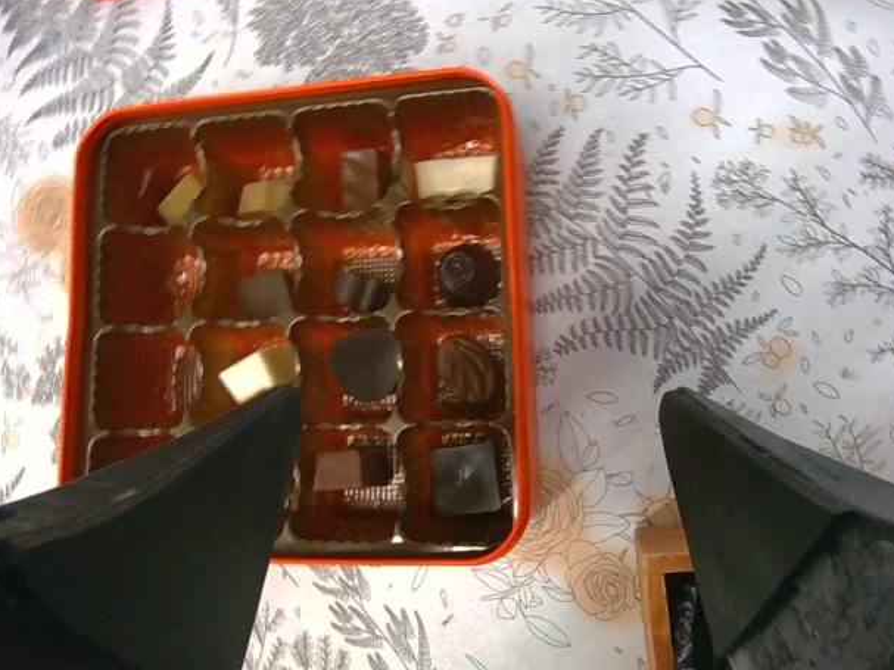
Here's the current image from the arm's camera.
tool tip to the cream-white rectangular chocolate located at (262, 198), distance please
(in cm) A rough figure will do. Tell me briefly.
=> 18 centimeters.
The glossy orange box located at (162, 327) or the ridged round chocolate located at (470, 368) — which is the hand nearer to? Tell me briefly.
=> closer: the ridged round chocolate
